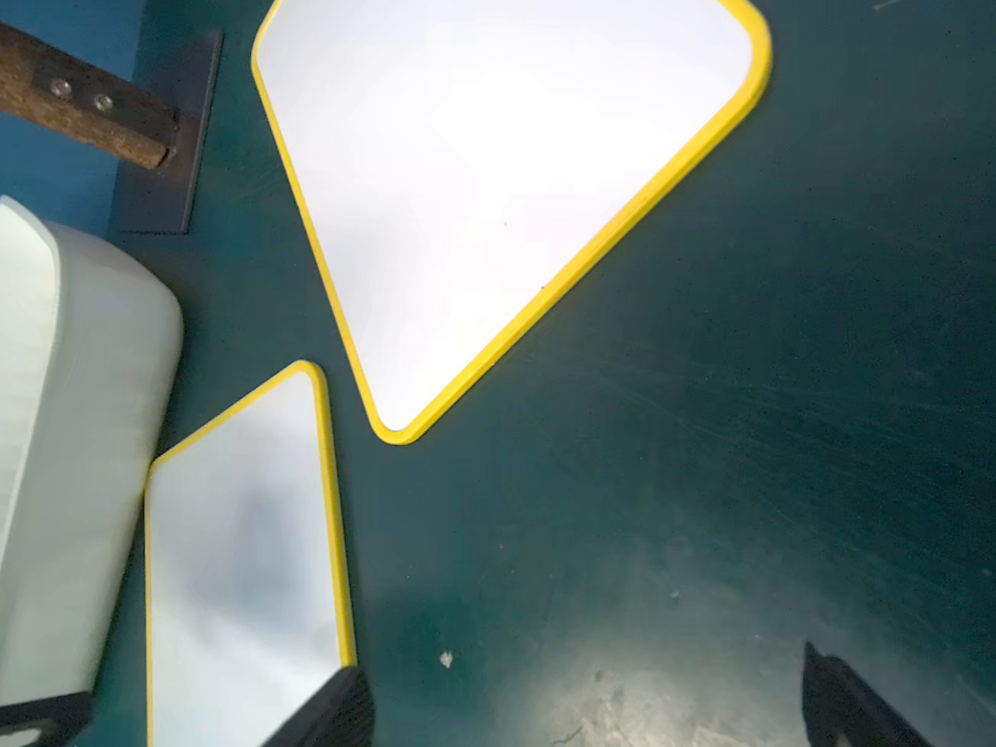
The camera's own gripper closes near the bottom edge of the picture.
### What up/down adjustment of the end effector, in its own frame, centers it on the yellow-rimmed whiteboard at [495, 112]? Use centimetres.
The gripper should go 9.6 centimetres up.

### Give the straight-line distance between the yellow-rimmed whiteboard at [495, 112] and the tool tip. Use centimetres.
Close to 21.4 centimetres.

